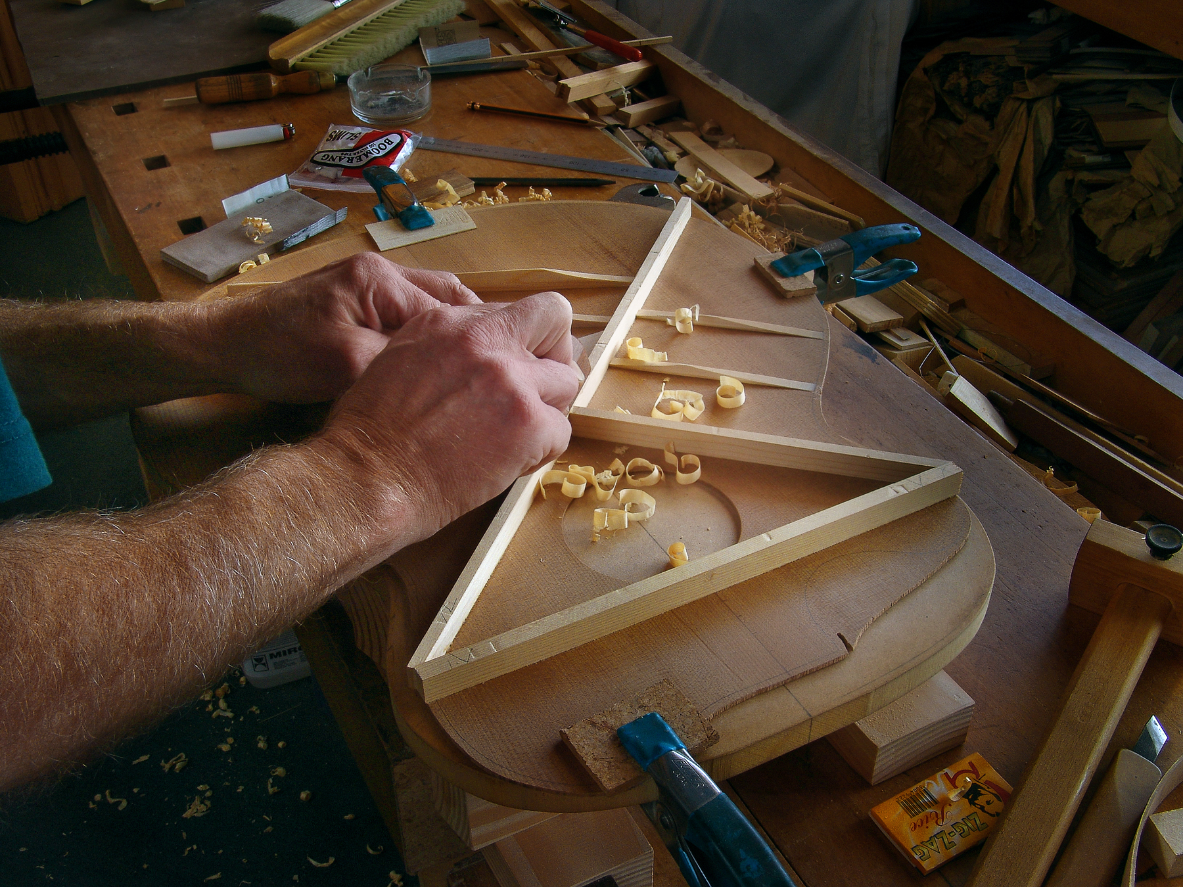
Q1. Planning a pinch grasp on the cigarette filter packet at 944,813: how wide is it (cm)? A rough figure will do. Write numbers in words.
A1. Five centimetres.

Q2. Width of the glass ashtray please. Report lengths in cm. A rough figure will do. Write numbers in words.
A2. Nine centimetres.

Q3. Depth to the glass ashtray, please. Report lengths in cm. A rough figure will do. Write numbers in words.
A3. One hundred fourteen centimetres.

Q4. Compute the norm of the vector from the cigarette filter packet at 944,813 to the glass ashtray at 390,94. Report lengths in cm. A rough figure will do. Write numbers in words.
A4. Ninety centimetres.

